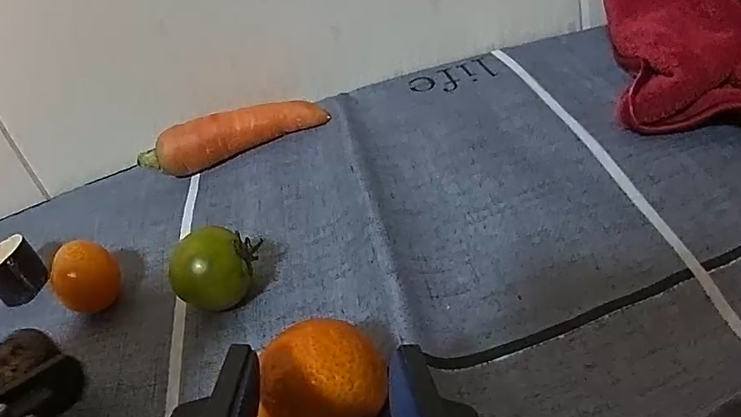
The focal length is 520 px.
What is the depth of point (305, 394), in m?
0.127
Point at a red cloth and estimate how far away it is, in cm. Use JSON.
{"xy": [716, 29], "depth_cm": 19.5}
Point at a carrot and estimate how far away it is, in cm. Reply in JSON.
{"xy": [200, 143], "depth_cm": 28.1}
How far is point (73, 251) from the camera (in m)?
0.218
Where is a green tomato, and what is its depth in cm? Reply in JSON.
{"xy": [214, 262], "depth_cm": 19.0}
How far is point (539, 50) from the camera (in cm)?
28.7
